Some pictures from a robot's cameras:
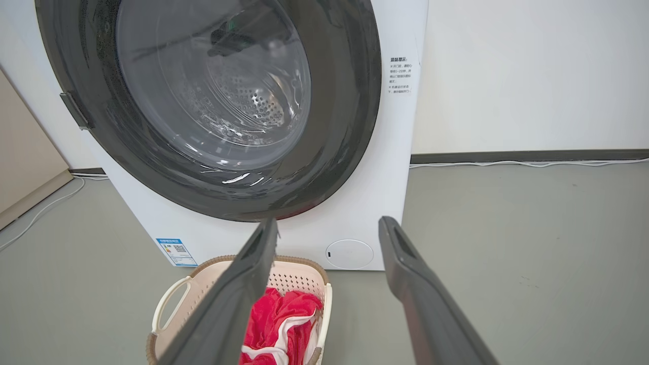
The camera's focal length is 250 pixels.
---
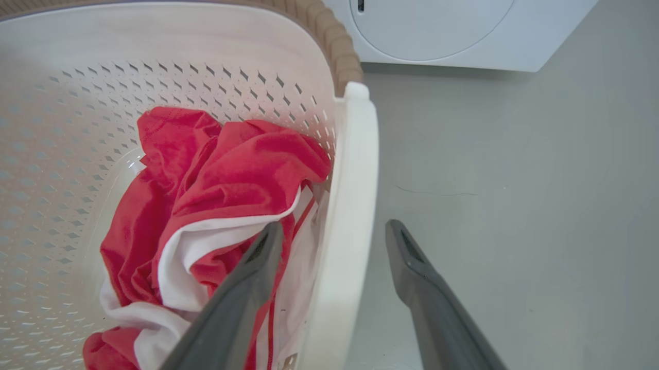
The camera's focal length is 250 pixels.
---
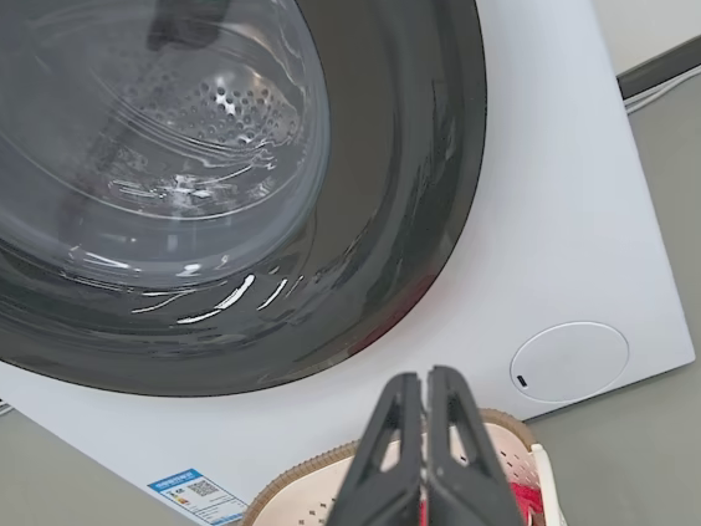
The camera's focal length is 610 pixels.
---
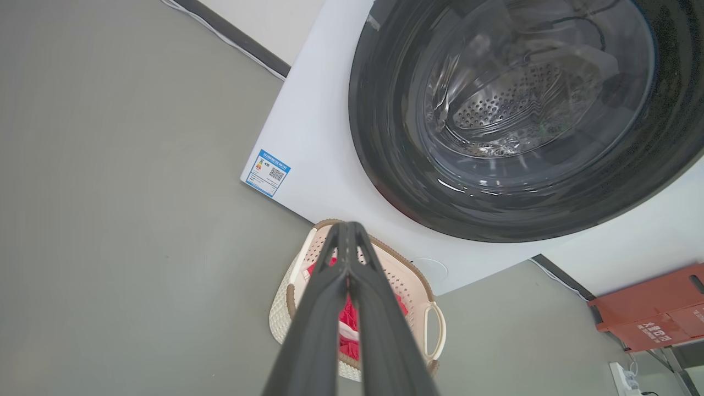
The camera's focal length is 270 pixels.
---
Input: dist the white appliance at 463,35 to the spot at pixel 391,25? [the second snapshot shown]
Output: About 6.8 cm
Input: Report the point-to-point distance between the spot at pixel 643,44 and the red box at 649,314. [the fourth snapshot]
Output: About 166.8 cm
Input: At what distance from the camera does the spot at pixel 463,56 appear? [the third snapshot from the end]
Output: About 25.6 cm
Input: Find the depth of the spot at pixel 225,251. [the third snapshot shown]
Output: About 53.8 cm
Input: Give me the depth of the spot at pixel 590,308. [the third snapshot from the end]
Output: About 21.3 cm
